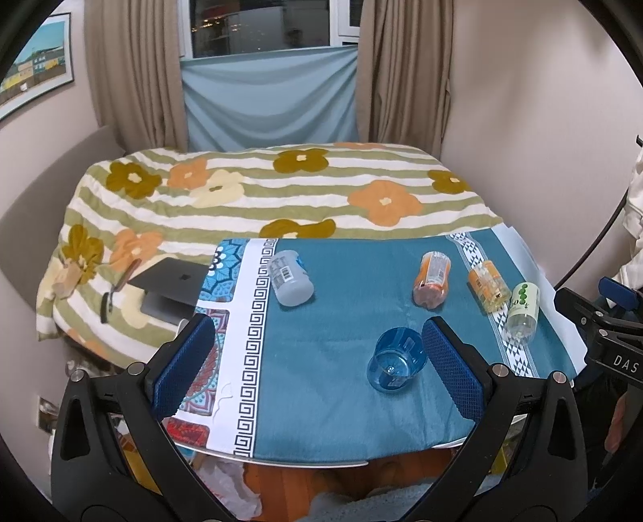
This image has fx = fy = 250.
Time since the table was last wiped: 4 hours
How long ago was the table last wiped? 4 hours ago
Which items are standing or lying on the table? There are a few small bottles or containers and a blue cup on the table.
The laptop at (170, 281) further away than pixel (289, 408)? yep
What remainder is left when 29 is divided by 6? Dividing 29 by 6 leaves a remainder of 5.
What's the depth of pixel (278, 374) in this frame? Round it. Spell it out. thirty-one centimetres
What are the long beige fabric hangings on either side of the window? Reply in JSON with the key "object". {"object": "curtains"}
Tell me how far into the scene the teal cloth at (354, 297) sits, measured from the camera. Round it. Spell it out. forty-one centimetres
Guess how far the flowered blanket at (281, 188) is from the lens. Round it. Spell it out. ninety-eight centimetres
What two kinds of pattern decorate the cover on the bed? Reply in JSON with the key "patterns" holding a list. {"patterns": ["stripes", "flowers"]}
